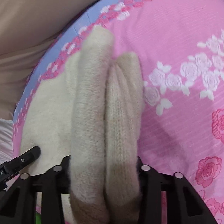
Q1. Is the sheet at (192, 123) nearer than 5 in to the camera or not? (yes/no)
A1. yes

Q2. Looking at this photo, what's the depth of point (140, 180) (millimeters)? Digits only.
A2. 70

